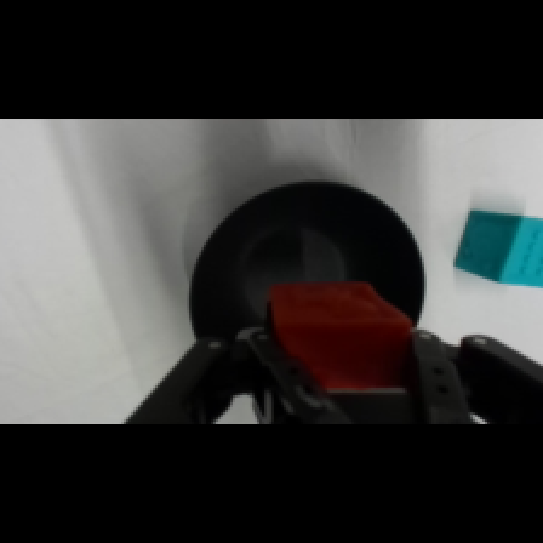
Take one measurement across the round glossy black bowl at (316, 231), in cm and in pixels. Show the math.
Real size ≈ 15.5 cm
Opposite edges: (196, 266), (419, 248)
Size in pixels = √((419 − 196)² + (266 − 248)²) = 224 px
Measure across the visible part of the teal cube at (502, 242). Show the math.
Real size ≈ 5.0 cm
Opposite edges: (498, 279), (506, 217)
Size in pixels = √((506 − 498)² + (279 − 217)²) = 63 px
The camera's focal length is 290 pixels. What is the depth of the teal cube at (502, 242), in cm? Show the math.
Distance = focal length × real size ÷ size in pixels = 290 × 5.0 ÷ 63 = 23.0 cm
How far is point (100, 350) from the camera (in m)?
0.27
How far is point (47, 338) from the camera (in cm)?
26.3
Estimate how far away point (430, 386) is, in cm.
8.3
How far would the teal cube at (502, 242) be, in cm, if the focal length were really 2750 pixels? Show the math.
Distance = focal length × real size ÷ size in pixels = 2750 × 5.0 ÷ 63 = 218.3 cm
